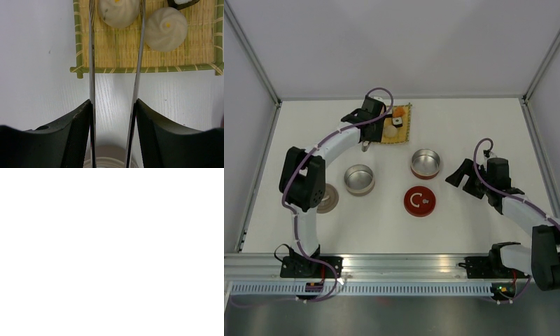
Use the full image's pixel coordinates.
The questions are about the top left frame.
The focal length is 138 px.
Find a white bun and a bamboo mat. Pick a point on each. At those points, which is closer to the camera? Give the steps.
White bun: pixel (119, 12), depth ≈ 17.8 cm
Bamboo mat: pixel (115, 49), depth ≈ 21.4 cm
Comparison: 17.8 < 21.4
Closer to the camera: white bun
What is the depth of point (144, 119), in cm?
9.5
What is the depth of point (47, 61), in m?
0.238
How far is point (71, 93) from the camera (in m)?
0.243
